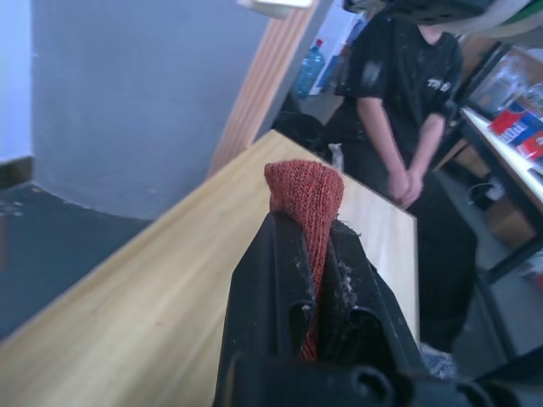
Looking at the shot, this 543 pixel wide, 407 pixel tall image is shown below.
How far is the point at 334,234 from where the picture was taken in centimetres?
7.8

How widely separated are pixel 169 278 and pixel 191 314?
0.132 ft

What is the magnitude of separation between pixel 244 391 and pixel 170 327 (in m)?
0.235

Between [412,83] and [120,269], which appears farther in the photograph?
[412,83]

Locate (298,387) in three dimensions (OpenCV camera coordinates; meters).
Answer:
(0.004, 0.028, 0.050)

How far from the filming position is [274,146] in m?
0.559

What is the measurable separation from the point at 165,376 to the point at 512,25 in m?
0.316

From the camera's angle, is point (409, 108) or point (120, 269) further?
point (409, 108)

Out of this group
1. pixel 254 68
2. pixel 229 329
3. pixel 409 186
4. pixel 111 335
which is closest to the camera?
pixel 229 329

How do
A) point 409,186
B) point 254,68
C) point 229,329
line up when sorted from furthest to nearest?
point 409,186 > point 254,68 > point 229,329

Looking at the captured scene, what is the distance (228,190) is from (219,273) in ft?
0.447

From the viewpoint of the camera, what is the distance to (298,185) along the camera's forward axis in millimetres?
78

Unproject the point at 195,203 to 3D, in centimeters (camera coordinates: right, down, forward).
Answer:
(-8.7, -0.1, 38.4)

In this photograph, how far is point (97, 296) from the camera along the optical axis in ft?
0.840

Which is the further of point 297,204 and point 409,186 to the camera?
point 409,186

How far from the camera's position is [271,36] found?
0.393 meters

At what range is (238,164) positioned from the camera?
47.6 centimetres

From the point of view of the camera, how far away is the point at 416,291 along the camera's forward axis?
372mm

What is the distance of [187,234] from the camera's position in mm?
343

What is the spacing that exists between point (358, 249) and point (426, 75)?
111.3 cm

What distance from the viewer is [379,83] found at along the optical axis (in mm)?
986

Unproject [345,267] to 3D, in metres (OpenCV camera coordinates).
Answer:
(0.015, 0.013, 0.068)

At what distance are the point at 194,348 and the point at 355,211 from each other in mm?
297
